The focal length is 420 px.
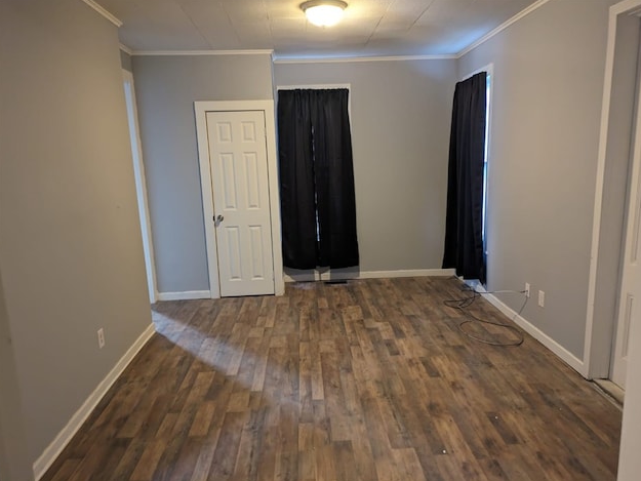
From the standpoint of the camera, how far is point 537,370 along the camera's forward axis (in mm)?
2824

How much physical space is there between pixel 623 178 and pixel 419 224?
2.64 meters

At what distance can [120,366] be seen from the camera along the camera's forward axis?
2977 millimetres

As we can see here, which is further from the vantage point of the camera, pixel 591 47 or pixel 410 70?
pixel 410 70

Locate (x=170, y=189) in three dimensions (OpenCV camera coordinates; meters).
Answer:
(-1.59, -0.54, 4.42)

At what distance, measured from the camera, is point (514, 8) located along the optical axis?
316 cm

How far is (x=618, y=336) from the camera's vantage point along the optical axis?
259cm

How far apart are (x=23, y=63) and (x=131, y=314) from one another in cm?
186

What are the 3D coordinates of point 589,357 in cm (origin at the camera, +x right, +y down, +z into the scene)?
(174, 76, 268)

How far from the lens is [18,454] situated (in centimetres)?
75

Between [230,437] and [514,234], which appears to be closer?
[230,437]

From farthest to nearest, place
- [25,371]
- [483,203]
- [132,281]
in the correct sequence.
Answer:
[483,203] > [132,281] > [25,371]

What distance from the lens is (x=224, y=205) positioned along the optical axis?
4.46 m

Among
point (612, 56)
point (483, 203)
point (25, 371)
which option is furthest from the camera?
point (483, 203)

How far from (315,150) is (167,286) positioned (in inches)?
88.5

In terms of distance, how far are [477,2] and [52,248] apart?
126 inches

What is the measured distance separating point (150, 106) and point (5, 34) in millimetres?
2383

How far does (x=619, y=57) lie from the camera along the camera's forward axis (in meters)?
2.37

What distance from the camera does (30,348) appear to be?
1.99 meters

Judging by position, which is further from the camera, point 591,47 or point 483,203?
point 483,203

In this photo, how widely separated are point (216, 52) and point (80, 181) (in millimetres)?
2279

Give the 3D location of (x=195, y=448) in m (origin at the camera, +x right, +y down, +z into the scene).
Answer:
(-0.66, 1.09, 2.18)

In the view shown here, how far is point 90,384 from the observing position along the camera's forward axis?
8.38 ft
